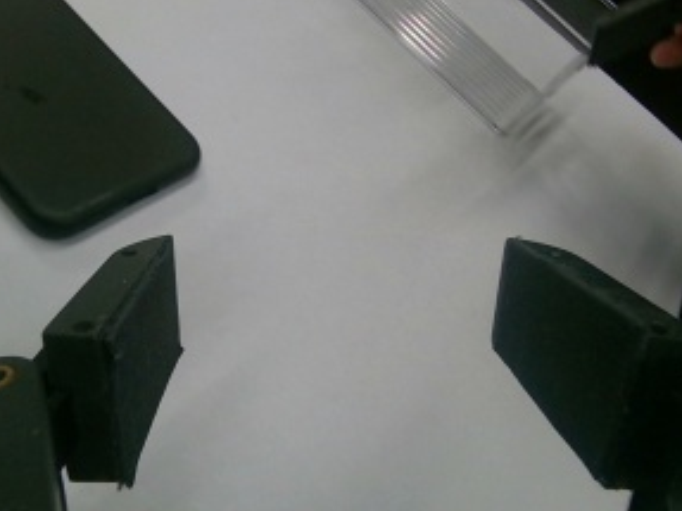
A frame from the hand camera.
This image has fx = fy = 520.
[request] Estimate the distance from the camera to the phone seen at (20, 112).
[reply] 7.0in
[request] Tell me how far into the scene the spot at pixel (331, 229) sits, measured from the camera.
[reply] 9.4in
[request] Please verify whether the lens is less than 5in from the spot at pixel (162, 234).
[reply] No
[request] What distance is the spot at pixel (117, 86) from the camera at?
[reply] 8.1in
